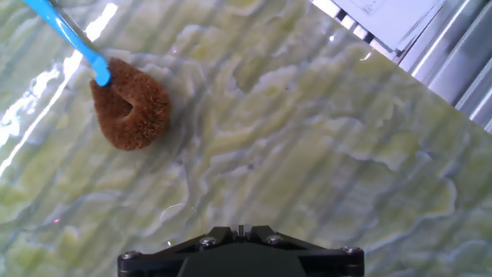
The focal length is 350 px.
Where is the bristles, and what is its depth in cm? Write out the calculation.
Location: (131, 108)
Edge pixels: (105, 86), (160, 136)
Apparent size = √((160 - 105)² + (136 - 86)²) = 74 px
True size ≈ 8.0 cm
Distance from the camera = focal length · true size / apparent size = 350 · 8.0 / 74 = 37.8 cm
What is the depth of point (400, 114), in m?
0.387
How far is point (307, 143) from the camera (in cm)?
39.4
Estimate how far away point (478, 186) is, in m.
0.384
